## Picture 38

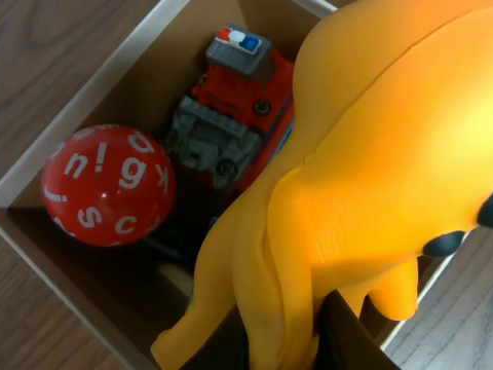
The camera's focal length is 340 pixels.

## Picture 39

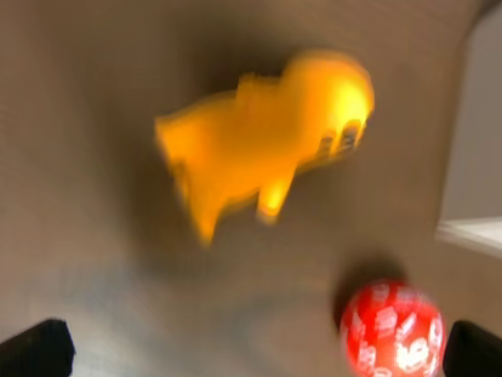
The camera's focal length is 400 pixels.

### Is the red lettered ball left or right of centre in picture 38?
left

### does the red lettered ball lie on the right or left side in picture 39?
right

